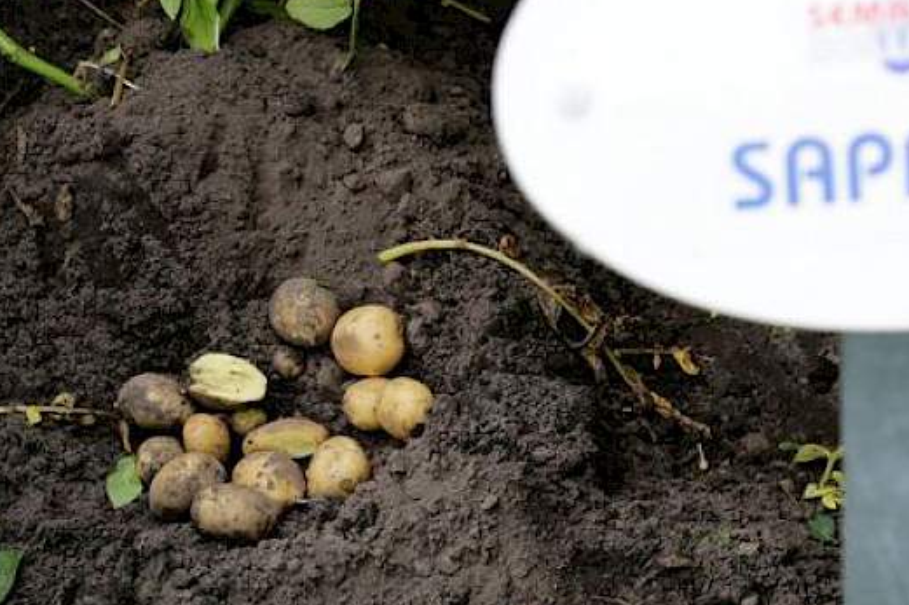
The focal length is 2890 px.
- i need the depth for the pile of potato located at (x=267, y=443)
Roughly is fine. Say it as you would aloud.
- two hundred three centimetres
